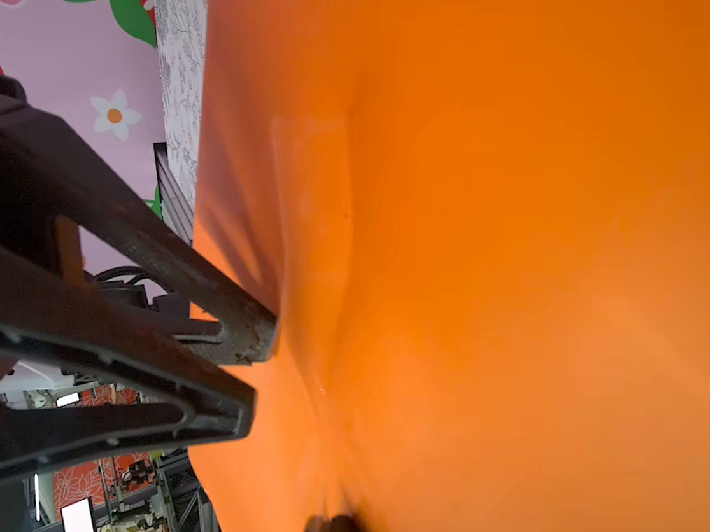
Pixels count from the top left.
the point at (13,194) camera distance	99 millimeters
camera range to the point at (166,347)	83 millimeters
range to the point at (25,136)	95 millimeters
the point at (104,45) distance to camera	550 millimeters
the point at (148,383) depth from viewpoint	86 millimeters
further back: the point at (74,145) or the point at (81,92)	the point at (81,92)
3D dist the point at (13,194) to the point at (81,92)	574 millimeters
